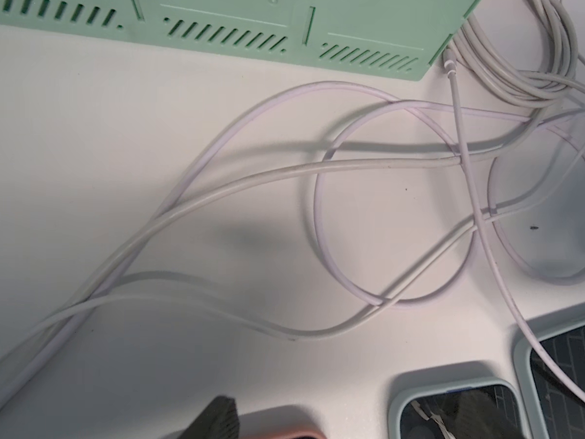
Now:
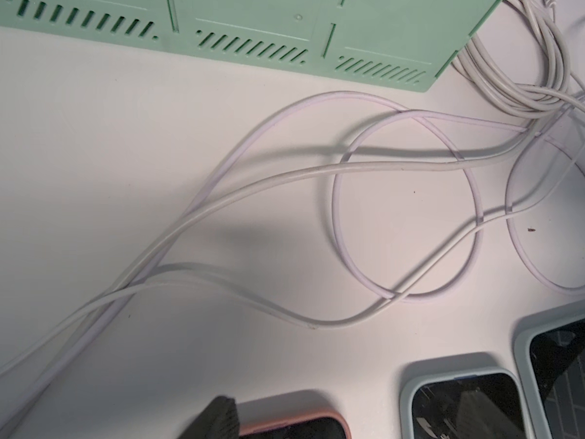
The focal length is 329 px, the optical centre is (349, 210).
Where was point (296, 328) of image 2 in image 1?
[275, 339]
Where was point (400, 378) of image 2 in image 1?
[389, 391]
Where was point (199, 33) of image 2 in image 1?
[167, 20]
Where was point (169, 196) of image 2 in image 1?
[137, 200]
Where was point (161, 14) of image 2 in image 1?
[122, 0]
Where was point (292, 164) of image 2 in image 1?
[272, 161]
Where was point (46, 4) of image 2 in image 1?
out of view
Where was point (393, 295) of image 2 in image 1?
[382, 302]
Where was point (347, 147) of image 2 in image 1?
[331, 143]
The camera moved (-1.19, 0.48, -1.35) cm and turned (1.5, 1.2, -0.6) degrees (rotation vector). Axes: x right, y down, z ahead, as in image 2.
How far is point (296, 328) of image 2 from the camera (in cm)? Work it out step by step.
Match in image 1: (275, 339)
Lens distortion: small, but non-square pixels can throw off triangulation
Depth ≈ 16.8 cm
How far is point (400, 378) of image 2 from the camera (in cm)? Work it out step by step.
Match in image 1: (389, 391)
Lens distortion: small, but non-square pixels can throw off triangulation
Depth ≈ 17.9 cm
